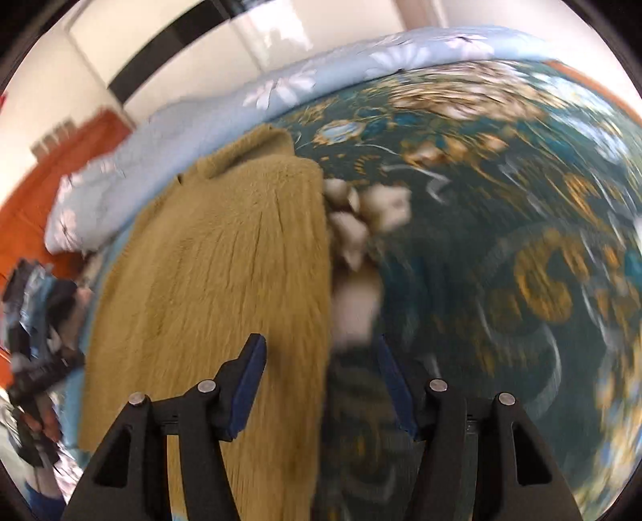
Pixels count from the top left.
**Question:** What's the depth of the spot at (145, 122) in this frame? Roughly is fine.
**Answer:** 100 centimeters

**Question:** What's the z-distance of the spot at (505, 153) from the camera? Roughly is fine.
**Answer:** 15 centimeters

**Question:** whether the pale blue quilt at (169, 136) is farther from the viewer than the dark teal spread at (482, 249)
True or false?
**Answer:** true

**Question:** How far away does the spot at (393, 108) sit from the point where this was shot? Roughly is fine.
**Answer:** 27 centimeters

**Question:** Please tell me the depth of the spot at (517, 237) as seen from the camera. Roughly is fine.
**Answer:** 12 centimeters

